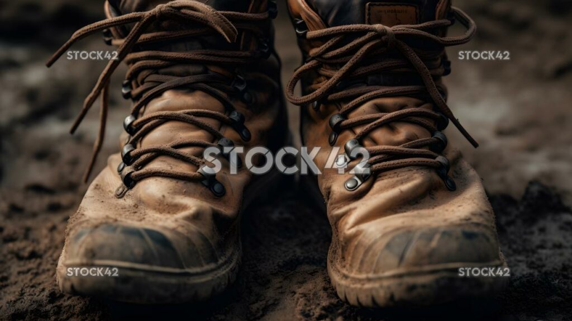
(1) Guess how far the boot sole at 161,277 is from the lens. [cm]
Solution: around 53 centimeters
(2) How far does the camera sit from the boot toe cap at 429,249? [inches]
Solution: around 21 inches
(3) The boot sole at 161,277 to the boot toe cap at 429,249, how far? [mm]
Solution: around 166 millimeters
